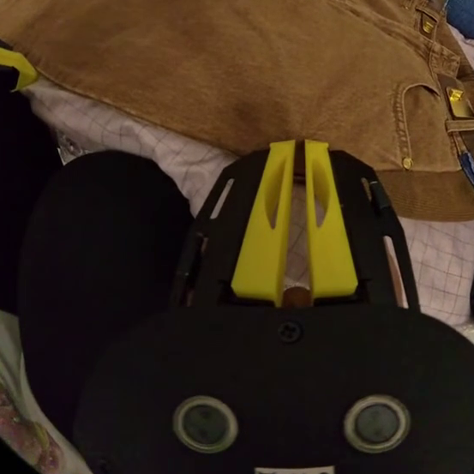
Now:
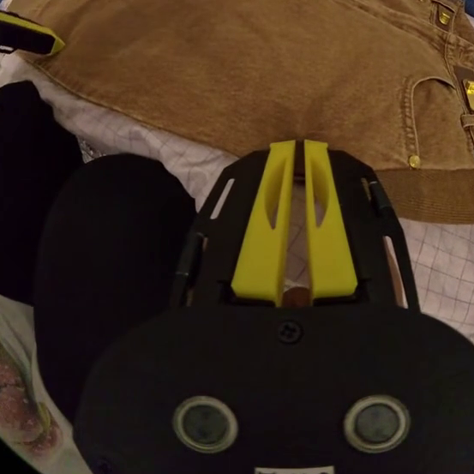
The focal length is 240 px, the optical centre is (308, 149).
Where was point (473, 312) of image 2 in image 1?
[460, 303]
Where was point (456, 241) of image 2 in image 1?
[442, 237]
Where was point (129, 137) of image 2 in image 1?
[119, 133]
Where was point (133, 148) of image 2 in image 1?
[122, 145]
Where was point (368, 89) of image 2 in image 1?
[362, 93]
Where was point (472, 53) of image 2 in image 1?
[454, 62]
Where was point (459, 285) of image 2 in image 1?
[447, 278]
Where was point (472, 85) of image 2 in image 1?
[455, 93]
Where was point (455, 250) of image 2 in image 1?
[442, 246]
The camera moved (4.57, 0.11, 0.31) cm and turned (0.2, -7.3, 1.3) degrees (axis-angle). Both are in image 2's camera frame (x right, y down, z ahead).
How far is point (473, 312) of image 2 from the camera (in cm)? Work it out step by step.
In image 1: (460, 303)
Lens distortion: too large to triangulate
Depth by eye ≈ 29.1 cm
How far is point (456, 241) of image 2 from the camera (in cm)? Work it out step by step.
In image 1: (442, 237)
Lens distortion: too large to triangulate
Depth by eye ≈ 34.1 cm
